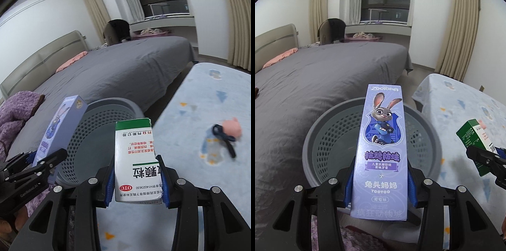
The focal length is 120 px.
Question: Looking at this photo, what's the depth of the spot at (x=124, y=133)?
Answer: 4.5 inches from the camera.

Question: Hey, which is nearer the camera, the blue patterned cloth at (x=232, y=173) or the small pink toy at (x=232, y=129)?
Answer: The blue patterned cloth is closer to the camera.

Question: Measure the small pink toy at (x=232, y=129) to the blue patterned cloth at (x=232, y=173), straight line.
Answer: approx 3.1 inches

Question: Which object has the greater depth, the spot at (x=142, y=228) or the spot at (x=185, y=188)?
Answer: The spot at (x=142, y=228).

